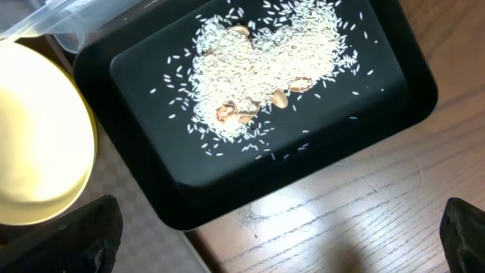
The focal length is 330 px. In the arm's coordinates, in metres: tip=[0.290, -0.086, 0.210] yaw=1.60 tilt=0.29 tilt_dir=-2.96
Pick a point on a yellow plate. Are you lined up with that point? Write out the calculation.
Yellow plate: pixel (27, 127)
Spot straight below the gripper: (288, 110)
Error right in the picture ≈ -0.265 m
Error up in the picture ≈ -0.022 m
Picture right, in the arm's axes = (cos(yaw), sin(yaw)) = (cos(1.60), sin(1.60)) = (-0.029, 1.000)
Picture up, in the arm's axes = (-sin(yaw), cos(yaw)) = (-1.000, -0.029)
Move = error right × picture right + error up × picture up = -0.265 × (-0.029, 1.000) + (-0.022) × (-1.000, -0.029) = (0.030, -0.264) m
New position = tip + move = (0.290, -0.086) + (0.030, -0.264) = (0.320, -0.350) m
Length of the move = √(0.030² + (-0.264)²) = 0.266 m
Lined up (within 0.02 m)? 0.266 ≥ 0.02, so no
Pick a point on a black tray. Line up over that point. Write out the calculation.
Black tray: pixel (196, 184)
Spot straight below the gripper: (288, 110)
Error right in the picture ≈ -0.093 m
Error up in the picture ≈ -0.079 m
Picture right, in the arm's axes = (cos(yaw), sin(yaw)) = (cos(1.60), sin(1.60)) = (-0.029, 1.000)
Picture up, in the arm's axes = (-sin(yaw), cos(yaw)) = (-1.000, -0.029)
Move = error right × picture right + error up × picture up = -0.093 × (-0.029, 1.000) + (-0.079) × (-1.000, -0.029) = (0.082, -0.091) m
New position = tip + move = (0.290, -0.086) + (0.082, -0.091) = (0.372, -0.177) m
Length of the move = √(0.082² + (-0.091)²) = 0.122 m
Lined up already (within 0.02 m)? 0.122 ≥ 0.02, so no
